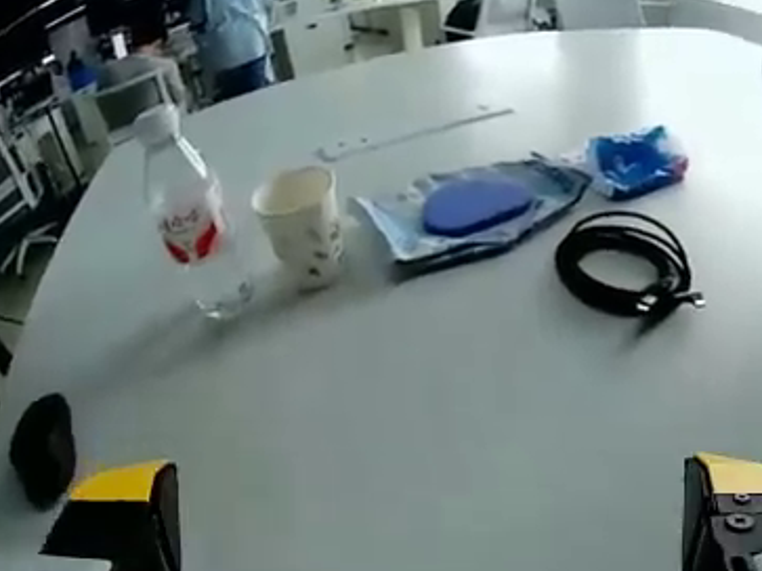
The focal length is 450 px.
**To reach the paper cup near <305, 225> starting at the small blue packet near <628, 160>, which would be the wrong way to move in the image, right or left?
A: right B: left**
A: right

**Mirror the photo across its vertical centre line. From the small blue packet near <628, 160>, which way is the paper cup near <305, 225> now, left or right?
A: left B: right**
B: right

